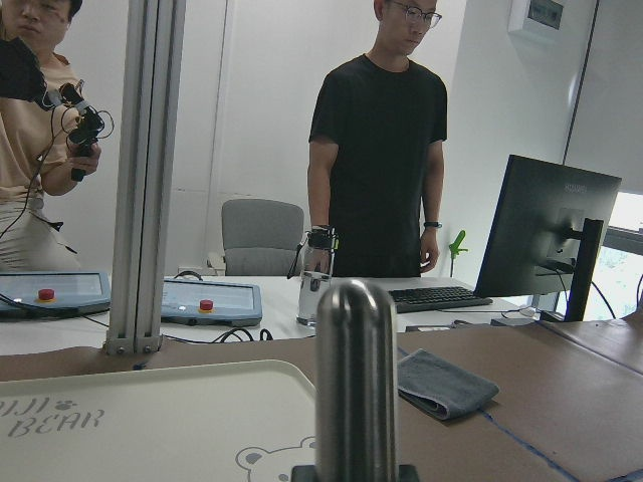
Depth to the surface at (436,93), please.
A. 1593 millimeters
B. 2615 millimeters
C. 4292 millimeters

A

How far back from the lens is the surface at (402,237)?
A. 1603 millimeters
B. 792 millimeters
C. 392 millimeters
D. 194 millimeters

A

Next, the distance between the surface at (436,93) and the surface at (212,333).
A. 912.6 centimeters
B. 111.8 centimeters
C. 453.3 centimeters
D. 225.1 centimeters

B

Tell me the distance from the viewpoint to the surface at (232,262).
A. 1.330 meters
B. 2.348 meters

B

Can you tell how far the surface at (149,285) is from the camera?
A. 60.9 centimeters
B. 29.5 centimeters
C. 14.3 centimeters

A

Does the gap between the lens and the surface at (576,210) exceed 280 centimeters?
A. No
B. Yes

A

